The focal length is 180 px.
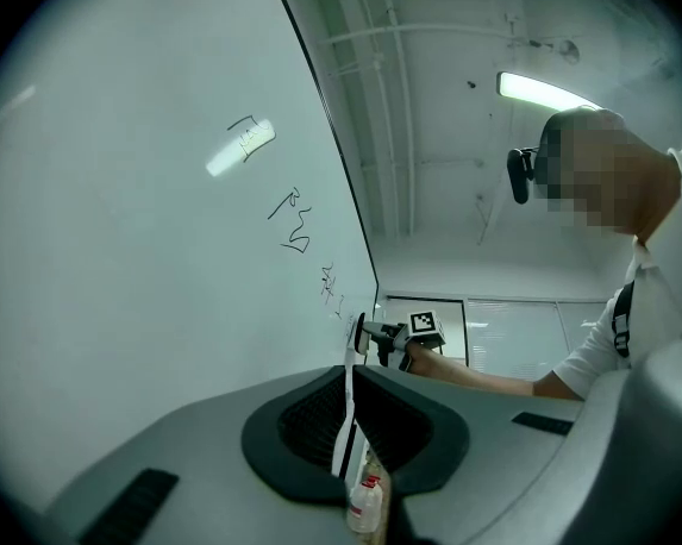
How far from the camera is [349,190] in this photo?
459 millimetres

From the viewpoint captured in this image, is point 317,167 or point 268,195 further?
point 317,167

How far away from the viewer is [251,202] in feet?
0.58

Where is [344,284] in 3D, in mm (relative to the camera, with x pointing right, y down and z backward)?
(9, 30, -431)

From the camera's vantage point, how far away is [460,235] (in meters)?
2.32

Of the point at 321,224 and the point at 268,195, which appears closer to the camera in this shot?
the point at 268,195

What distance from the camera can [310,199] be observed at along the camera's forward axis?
0.28m

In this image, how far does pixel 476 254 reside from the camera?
82.23 inches

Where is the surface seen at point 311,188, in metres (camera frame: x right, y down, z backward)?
(-0.051, -0.142, -0.287)

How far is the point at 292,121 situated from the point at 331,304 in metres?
0.33

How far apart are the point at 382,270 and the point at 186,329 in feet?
7.65

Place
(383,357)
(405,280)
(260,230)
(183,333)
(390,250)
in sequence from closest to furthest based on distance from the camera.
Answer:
1. (183,333)
2. (260,230)
3. (383,357)
4. (405,280)
5. (390,250)

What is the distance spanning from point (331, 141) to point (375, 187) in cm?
213.0

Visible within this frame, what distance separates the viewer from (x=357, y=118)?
5.352 feet

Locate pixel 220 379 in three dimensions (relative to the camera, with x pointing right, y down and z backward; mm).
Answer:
(-113, 99, -135)

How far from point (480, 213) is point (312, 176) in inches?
107.30

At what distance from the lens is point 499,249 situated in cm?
201.2

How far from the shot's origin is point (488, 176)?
1.69 meters

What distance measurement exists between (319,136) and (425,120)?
2.02 metres

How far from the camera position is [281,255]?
0.735ft

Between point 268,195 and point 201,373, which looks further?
point 268,195

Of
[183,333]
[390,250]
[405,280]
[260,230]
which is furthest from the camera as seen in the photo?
[390,250]

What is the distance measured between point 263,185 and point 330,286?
0.22 metres
